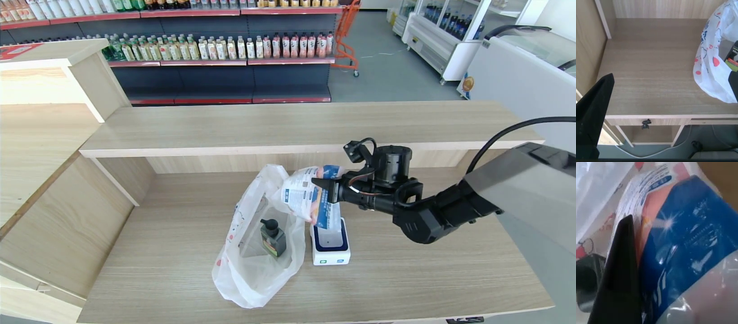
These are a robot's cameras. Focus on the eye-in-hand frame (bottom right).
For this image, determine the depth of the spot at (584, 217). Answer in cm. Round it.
26 centimeters
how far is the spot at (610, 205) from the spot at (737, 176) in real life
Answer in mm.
173 millimeters
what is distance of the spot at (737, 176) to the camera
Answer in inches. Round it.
12 inches
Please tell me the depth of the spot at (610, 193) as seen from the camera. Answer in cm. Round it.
26 centimeters
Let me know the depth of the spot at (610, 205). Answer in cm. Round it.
28 centimeters
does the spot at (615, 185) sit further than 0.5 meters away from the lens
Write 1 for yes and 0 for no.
0
